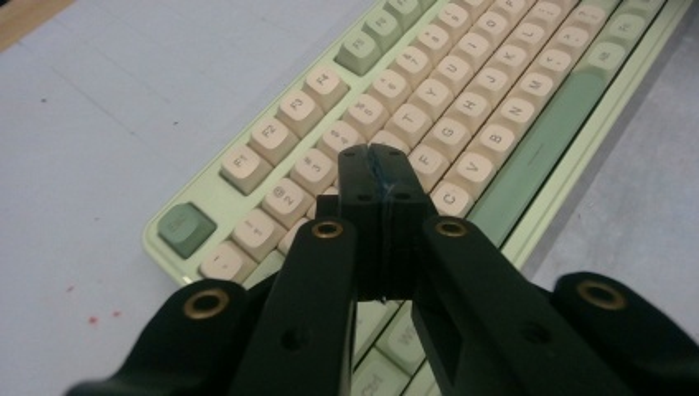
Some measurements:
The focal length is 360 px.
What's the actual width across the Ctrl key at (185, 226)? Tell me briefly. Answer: Probably around 0.7 inches.
